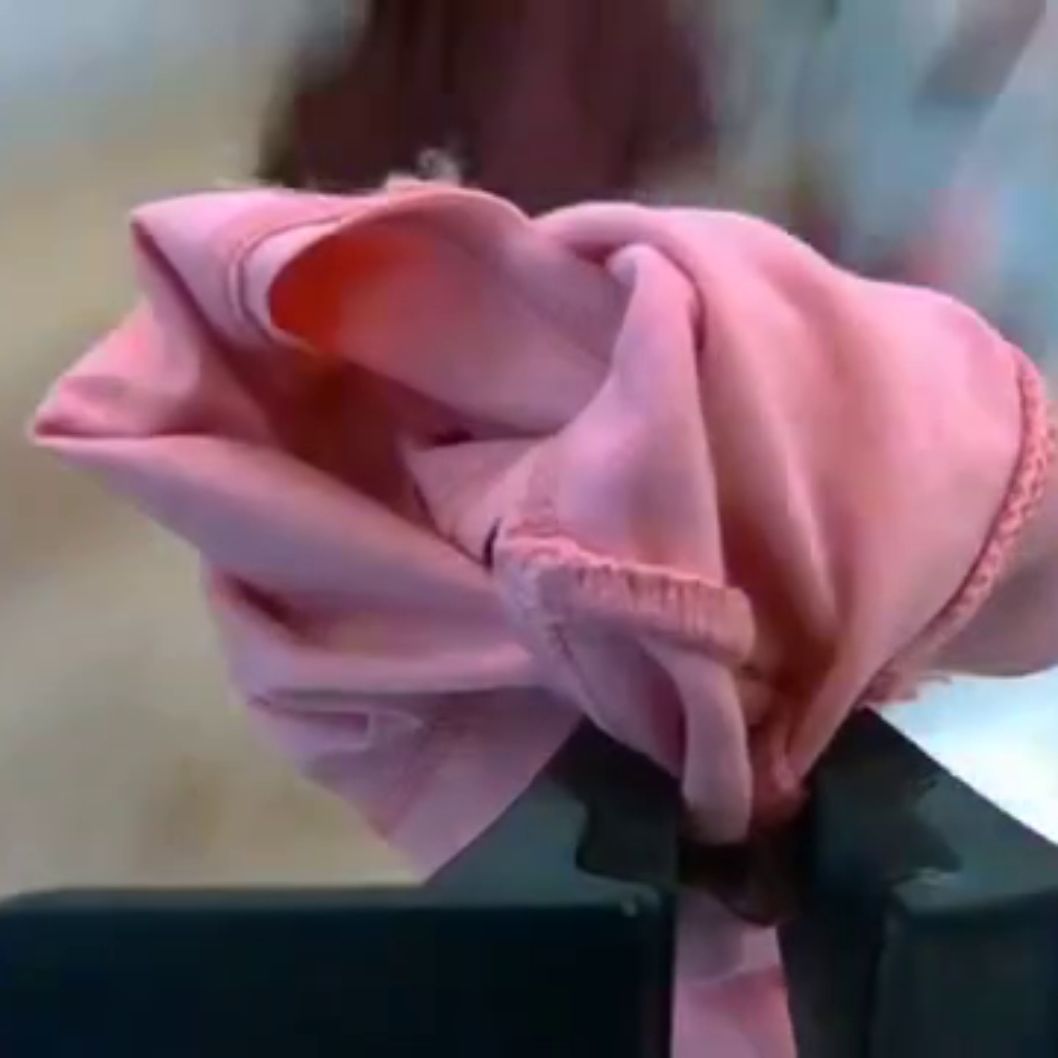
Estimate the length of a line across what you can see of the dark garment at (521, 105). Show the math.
True size ≈ 13.1 cm
Endpoints: (277, 105), (706, 105)
Size in pixels = 706 - 277 = 429 px
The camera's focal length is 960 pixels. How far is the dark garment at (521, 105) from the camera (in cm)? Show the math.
Distance = focal length · true size / size in pixels = 960 · 13.1 / 429 = 29.3 cm
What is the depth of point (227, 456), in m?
0.098
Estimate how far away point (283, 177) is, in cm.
26.4
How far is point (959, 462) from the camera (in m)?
0.091
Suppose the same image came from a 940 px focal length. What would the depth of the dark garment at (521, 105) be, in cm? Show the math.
Distance = focal length · true size / size in pixels = 940 · 13.1 / 429 = 28.7 cm
